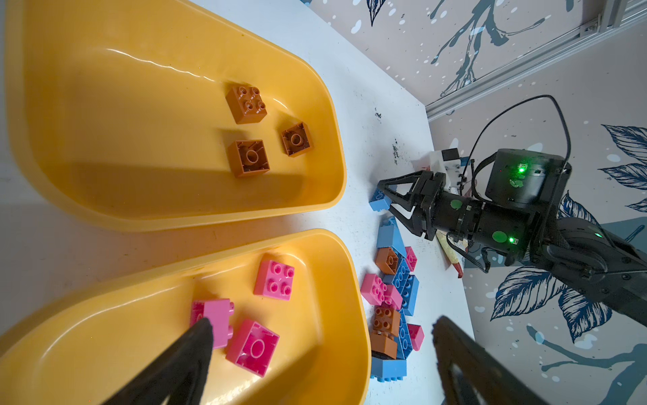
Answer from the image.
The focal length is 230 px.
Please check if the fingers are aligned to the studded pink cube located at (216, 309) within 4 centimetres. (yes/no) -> No.
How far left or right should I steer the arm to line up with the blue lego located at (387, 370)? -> Right by 8.7 centimetres.
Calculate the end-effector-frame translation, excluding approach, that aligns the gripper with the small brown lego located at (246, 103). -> Left by 8.0 centimetres, then up by 6.3 centimetres.
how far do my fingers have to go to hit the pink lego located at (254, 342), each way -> Left by 5.8 centimetres, then down by 10.4 centimetres, then forward by 6.0 centimetres.
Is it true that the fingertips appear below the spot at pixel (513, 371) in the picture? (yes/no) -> No.
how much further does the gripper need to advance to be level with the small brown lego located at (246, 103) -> 19.5 centimetres.
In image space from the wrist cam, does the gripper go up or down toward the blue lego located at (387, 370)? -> Down.
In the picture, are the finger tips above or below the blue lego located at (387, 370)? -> Above.
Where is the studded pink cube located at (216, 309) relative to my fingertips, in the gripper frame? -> Left by 8.0 centimetres, then down by 6.1 centimetres, then forward by 5.6 centimetres.
